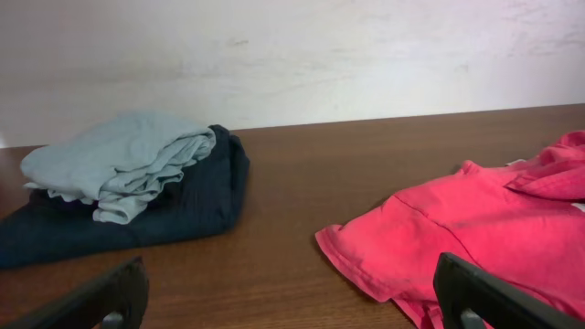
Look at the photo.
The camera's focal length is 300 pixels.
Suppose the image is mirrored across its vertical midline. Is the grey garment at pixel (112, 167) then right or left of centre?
right

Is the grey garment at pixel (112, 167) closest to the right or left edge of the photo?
left

